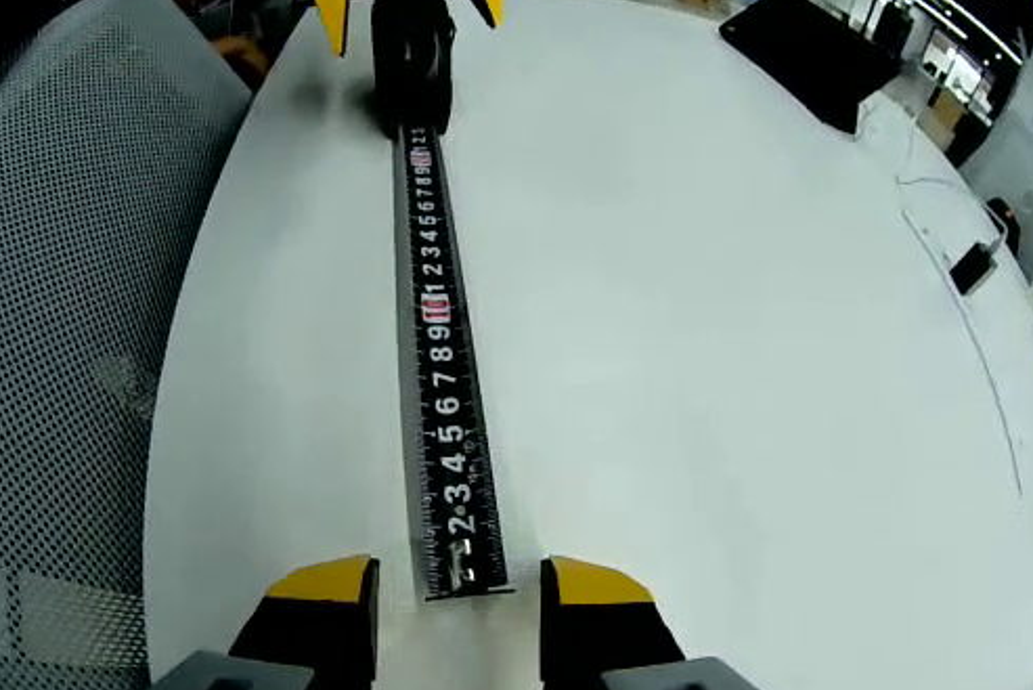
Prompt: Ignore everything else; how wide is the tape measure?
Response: 2.8 cm

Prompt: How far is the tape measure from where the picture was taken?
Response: 12.3 cm

